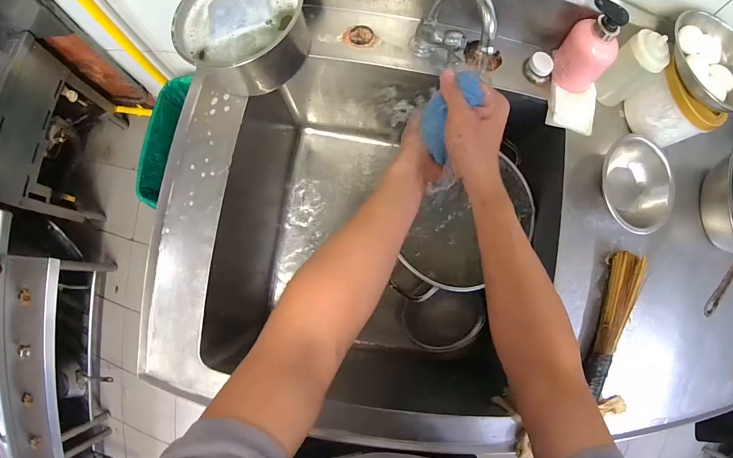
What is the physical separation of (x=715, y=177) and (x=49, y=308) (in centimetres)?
177.1

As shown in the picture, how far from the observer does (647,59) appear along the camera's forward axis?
384mm

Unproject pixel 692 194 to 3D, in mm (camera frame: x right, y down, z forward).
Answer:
(618, -41, 517)

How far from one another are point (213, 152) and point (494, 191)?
0.409m

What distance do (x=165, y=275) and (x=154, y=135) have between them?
0.593m

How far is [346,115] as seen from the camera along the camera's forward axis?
2.802 ft

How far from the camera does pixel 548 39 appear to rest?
516 millimetres

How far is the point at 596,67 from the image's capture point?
44.7 cm

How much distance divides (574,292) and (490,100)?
0.337 metres

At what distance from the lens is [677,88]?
38.1 cm

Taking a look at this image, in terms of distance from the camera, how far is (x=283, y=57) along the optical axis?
19.76 inches

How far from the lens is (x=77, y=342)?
1196 millimetres

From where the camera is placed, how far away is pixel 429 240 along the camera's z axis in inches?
25.21

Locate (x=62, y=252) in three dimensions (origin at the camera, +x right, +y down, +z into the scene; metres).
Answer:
(-1.202, 0.139, 1.128)

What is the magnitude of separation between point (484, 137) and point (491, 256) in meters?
0.127

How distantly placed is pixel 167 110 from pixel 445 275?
2.856 ft

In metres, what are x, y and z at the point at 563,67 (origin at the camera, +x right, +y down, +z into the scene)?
(0.304, -0.243, 0.485)

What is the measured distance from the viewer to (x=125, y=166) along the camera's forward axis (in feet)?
4.639
